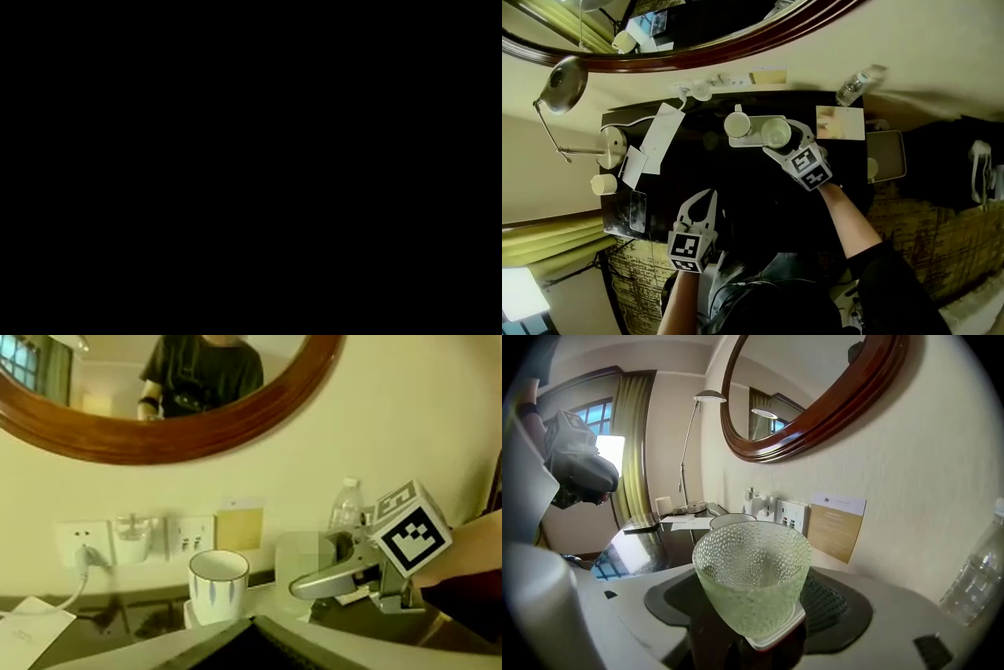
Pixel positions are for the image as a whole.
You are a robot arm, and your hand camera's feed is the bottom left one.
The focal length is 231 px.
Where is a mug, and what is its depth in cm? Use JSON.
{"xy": [220, 581], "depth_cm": 25.9}
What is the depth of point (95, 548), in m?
0.357
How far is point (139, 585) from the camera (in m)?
0.412
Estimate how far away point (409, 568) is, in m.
0.213
